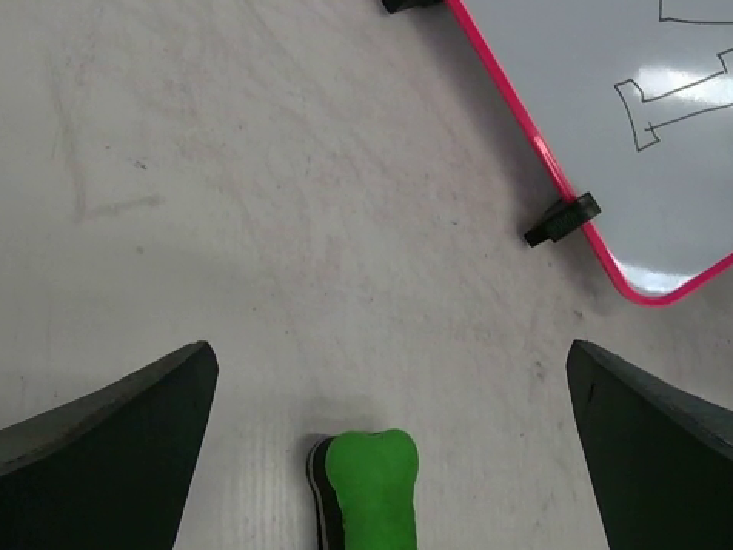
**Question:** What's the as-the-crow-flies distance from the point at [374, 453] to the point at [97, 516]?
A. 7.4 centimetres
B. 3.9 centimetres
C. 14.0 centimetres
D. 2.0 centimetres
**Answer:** C

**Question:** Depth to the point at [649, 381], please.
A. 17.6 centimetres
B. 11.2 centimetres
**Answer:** B

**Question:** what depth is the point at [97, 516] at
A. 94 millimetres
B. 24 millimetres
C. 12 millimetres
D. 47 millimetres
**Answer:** A

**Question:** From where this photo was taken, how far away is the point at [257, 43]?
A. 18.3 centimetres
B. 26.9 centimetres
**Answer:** B

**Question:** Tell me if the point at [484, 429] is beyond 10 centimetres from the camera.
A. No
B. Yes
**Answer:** B

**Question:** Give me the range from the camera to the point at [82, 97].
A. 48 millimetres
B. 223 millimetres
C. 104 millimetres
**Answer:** B

